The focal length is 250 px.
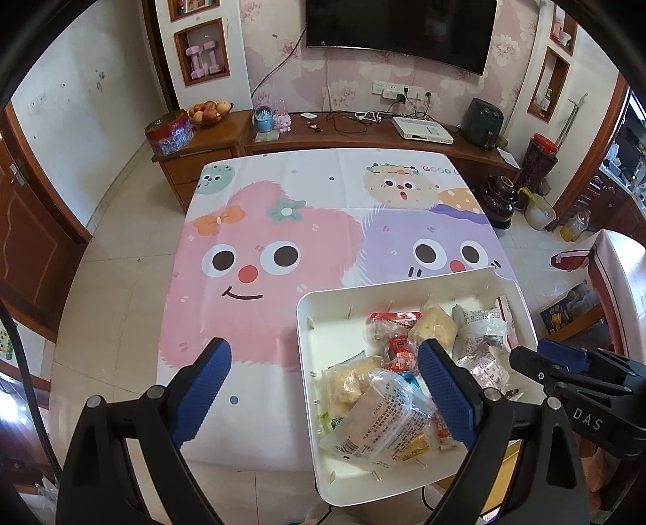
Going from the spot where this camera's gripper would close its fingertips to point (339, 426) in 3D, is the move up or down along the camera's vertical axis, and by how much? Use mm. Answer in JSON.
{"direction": "down", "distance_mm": 133}

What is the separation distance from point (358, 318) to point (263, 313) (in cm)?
14.1

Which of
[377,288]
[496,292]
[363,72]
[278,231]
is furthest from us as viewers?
[363,72]

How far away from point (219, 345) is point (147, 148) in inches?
115.90

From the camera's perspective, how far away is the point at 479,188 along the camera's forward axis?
4.124ft

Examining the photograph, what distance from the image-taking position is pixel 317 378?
31.4 cm

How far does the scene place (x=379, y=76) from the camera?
3.648 feet

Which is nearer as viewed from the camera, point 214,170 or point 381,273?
point 381,273

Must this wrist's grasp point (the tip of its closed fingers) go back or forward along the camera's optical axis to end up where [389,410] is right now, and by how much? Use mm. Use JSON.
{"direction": "forward", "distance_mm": 88}

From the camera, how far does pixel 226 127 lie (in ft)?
3.470

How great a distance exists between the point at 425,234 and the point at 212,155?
1067mm

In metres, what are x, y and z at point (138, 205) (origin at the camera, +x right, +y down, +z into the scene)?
(-1.406, -0.528, 1.481)

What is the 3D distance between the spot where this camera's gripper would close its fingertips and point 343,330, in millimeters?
224

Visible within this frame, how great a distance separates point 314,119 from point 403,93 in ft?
1.982

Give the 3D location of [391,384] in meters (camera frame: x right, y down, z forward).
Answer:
(0.074, 0.116, 0.236)

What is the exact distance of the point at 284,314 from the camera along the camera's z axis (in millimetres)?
364

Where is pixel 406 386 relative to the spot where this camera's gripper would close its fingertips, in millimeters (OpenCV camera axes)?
(95, 91, 116)

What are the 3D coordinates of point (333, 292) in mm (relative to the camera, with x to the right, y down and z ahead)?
(14, 21, 287)

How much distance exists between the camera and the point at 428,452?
252 mm

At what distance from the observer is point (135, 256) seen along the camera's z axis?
1238 mm

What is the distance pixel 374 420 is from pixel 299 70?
62.92 inches

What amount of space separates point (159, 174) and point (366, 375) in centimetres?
221.7

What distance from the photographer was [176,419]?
61 millimetres

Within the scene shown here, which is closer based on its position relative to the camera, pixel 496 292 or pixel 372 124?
pixel 496 292

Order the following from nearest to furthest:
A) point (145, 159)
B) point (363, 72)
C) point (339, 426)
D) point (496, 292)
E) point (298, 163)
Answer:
point (339, 426) < point (496, 292) < point (298, 163) < point (363, 72) < point (145, 159)

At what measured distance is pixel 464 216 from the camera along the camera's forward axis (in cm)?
46.7

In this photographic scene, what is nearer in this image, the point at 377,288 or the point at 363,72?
the point at 377,288
